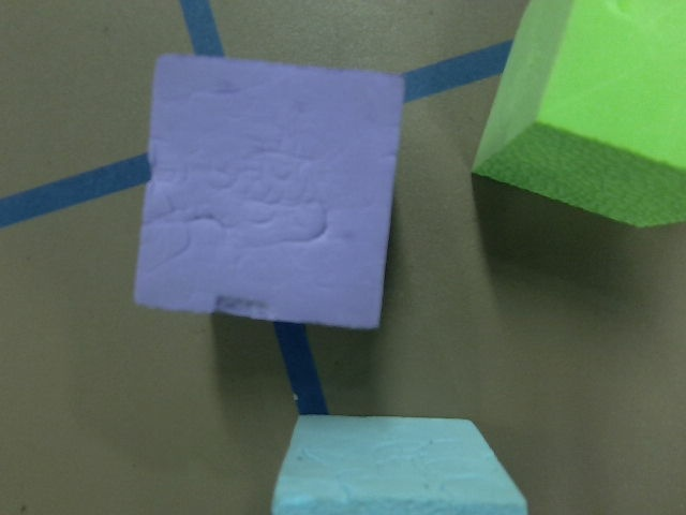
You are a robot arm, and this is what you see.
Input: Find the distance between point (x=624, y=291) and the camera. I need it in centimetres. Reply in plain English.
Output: The camera is separated from point (x=624, y=291) by 17cm.
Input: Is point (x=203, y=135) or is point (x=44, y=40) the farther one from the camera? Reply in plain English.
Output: For point (x=203, y=135) versus point (x=44, y=40), the deeper object is point (x=44, y=40).
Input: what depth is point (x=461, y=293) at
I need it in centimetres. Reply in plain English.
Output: Along the camera's viewing axis, point (x=461, y=293) is 17cm out.
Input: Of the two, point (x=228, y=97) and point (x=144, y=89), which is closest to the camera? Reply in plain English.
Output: Looking at point (x=228, y=97) and point (x=144, y=89), what sits nearer the lens is point (x=228, y=97).
